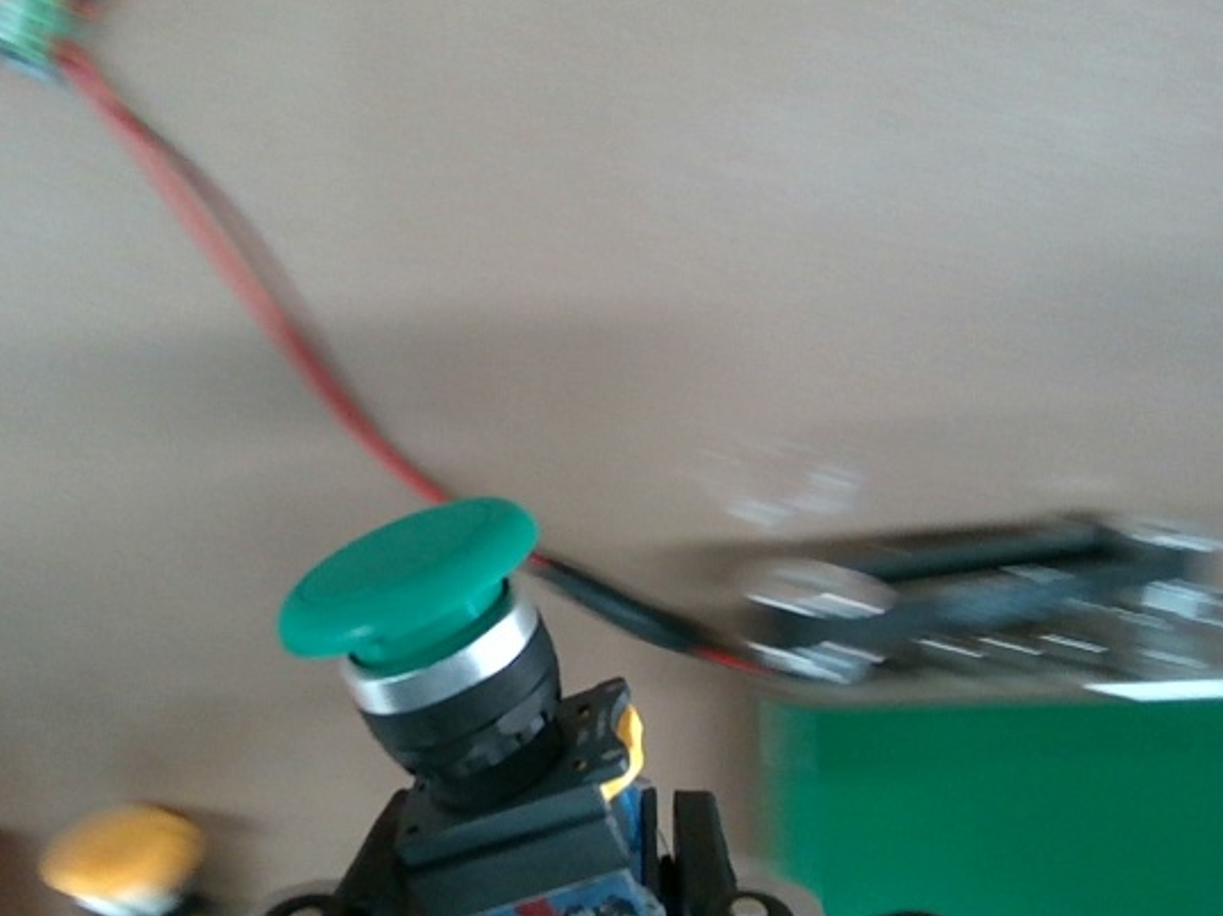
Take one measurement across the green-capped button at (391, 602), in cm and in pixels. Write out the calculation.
Physical span ~ 3.8 cm
Endpoints: (295, 651), (537, 530)
Span in pixels = sqrt((537 - 295)**2 + (651 - 530)**2) = 271 px
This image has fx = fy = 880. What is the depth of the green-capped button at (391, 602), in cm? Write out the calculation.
Distance = focal length * physical span / span in pixels = 880 * 3.8 / 271 = 12.3 cm
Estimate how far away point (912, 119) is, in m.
0.234
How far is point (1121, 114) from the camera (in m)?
0.232
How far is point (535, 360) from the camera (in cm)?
25.7
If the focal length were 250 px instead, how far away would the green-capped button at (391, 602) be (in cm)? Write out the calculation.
Distance = focal length * physical span / span in pixels = 250 * 3.8 / 271 = 3.5 cm
